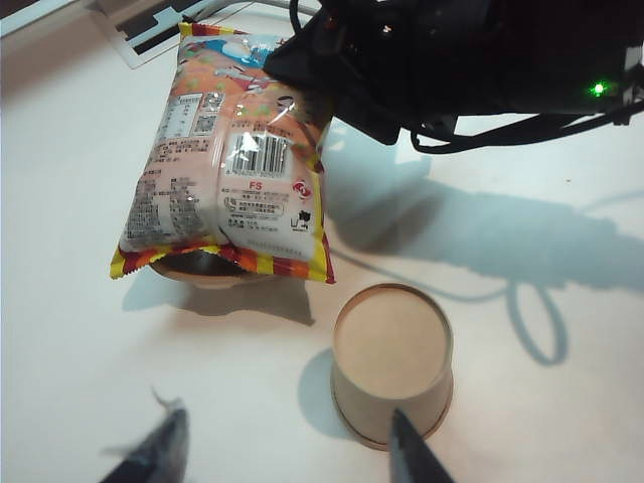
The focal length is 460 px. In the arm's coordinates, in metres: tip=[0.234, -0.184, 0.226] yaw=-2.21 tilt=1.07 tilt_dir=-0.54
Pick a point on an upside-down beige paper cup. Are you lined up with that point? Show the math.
Upside-down beige paper cup: at (390, 357)
Spot straight below the gripper: below the image
Error right in the image: about 0.020 m
Error up in the image: about 0.046 m
Image right, in the arm's axes = (cos(yaw), sin(yaw)) = (cos(-2.21), sin(-2.21)) = (-0.597, -0.803)
Image up, in the arm's axes = (-sin(yaw), cos(yaw)) = (0.803, -0.597)
Move = error right * image right + error up * image up = 0.020 * (-0.597, -0.803) + 0.046 * (0.803, -0.597) = (0.025, -0.044) m
Target = tip + move = (0.234, -0.184) + (0.025, -0.044) = (0.259, -0.228) m
Length of the move = sqrt(0.025^2 + (-0.044)^2) = 0.051 m
Lined up (within 0.02 m)? 0.051 >= 0.02, so no
